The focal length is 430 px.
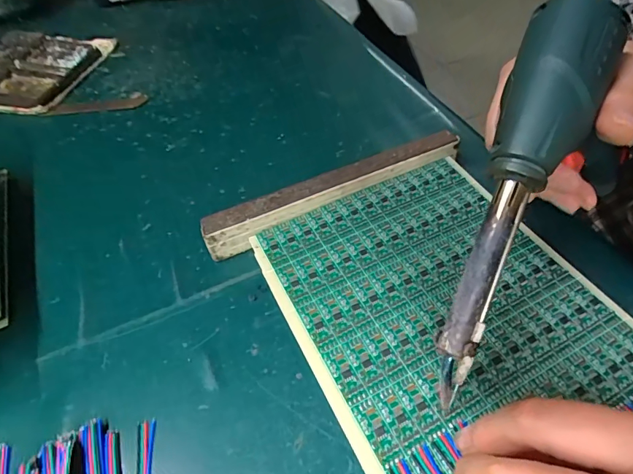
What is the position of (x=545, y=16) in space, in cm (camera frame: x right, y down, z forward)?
(10.4, -10.0, 18.9)

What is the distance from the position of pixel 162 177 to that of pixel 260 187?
8.2 cm

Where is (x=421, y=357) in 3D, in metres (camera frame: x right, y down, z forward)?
(0.056, 0.064, 0.225)

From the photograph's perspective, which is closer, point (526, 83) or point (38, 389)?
point (526, 83)

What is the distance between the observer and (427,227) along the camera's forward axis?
283 mm

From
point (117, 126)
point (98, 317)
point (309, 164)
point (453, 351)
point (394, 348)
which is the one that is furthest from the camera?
point (117, 126)

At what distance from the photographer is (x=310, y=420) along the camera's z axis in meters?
0.222

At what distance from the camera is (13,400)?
24.5cm

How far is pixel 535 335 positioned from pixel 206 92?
1.264 feet

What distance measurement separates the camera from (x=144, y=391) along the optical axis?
0.785 ft

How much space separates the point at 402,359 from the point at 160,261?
17.7 cm

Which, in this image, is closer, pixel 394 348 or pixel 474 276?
pixel 474 276

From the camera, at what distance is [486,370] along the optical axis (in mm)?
216

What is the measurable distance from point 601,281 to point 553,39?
0.517ft

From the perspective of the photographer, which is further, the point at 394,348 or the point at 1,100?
the point at 1,100

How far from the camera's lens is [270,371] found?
0.242 m

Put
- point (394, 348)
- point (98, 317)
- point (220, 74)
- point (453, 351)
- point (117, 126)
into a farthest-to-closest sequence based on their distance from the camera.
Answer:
point (220, 74), point (117, 126), point (98, 317), point (394, 348), point (453, 351)

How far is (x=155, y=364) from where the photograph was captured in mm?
251

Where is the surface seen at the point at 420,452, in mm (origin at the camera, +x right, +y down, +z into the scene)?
(48, 99, 195)

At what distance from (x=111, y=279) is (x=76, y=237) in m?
0.059

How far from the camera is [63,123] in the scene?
0.431m

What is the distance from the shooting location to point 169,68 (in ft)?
1.605

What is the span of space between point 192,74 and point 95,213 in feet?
0.685
